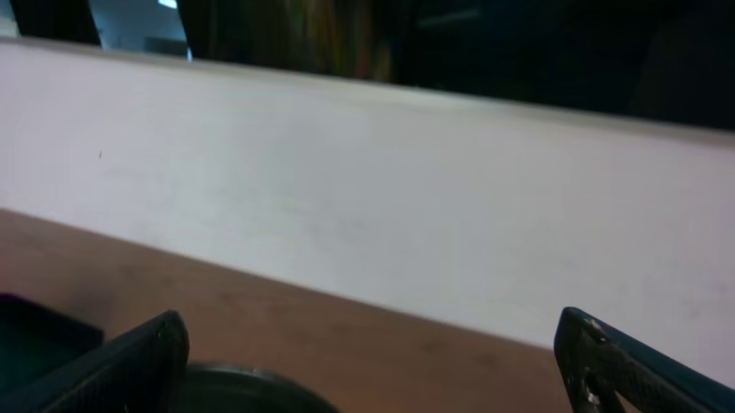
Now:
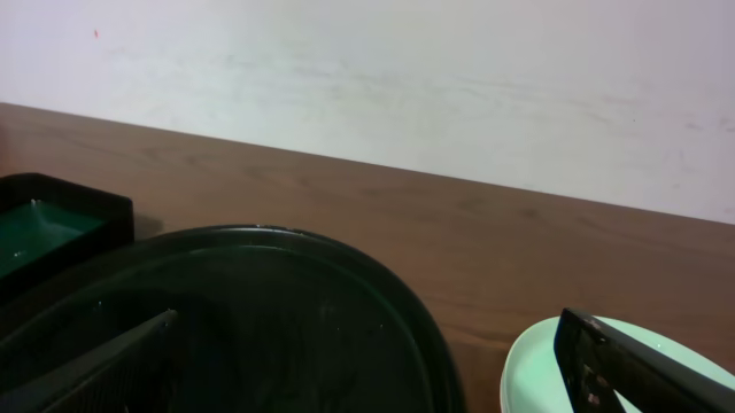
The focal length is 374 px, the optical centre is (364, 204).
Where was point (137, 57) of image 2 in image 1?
[134, 179]
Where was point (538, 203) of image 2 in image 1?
[496, 350]
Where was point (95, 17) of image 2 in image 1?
[105, 142]
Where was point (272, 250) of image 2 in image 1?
[239, 393]
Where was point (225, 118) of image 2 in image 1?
[207, 241]
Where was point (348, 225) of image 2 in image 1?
[316, 366]
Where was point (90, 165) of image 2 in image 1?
[63, 281]
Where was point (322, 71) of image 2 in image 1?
[305, 211]
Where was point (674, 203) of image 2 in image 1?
hidden
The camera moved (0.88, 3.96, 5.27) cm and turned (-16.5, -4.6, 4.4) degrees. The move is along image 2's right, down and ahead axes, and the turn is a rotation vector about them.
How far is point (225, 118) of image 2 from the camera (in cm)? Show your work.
In image 1: (207, 241)
Lens distortion: small
Without the rotation = (207, 241) rotated by (16.5, 4.6, -4.4) degrees = (239, 144)
Disparity in y = 144 − 118 = 26 px
Pixels from centre = 144 − 204 = -60 px
Depth = (focal length × move down − pixels from centre × move ahead) ÷ disparity = (374 × 3.96 − (-60) × 5.27) ÷ 26 = (1481.04 − (-316.2)) ÷ 26 = 1797.24 ÷ 26 = 69.1 cm
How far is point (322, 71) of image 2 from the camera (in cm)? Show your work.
In image 1: (305, 211)
Lens distortion: small
Without the rotation = (305, 211) rotated by (16.5, 4.6, -4.4) degrees = (331, 105)
Disparity in y = 105 − 71 = 34 px
Pixels from centre = 105 − 204 = -99 px
Depth = (focal length × move down − pixels from centre × move ahead) ÷ disparity = (374 × 3.96 − (-99) × 5.27) ÷ 34 = (1481.04 − (-521.73)) ÷ 34 = 2002.77 ÷ 34 = 58.9 cm
